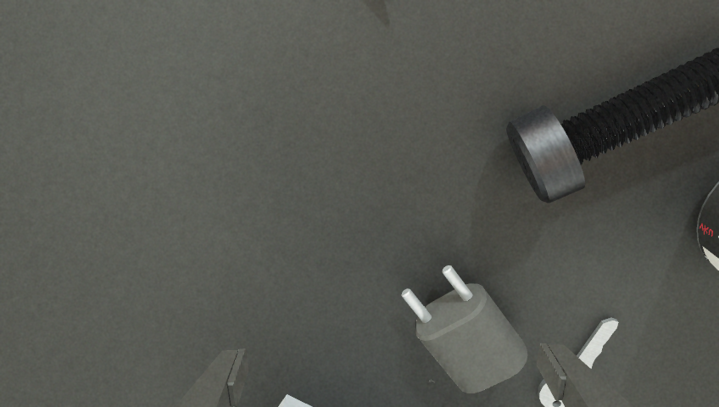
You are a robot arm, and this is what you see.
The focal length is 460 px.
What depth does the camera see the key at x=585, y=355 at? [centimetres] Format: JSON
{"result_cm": 19.9}
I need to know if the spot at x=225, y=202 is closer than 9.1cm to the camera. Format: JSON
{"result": false}
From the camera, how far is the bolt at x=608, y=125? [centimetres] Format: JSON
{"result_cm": 14.3}
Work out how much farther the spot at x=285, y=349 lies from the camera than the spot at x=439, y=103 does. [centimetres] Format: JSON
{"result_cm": 4.8}
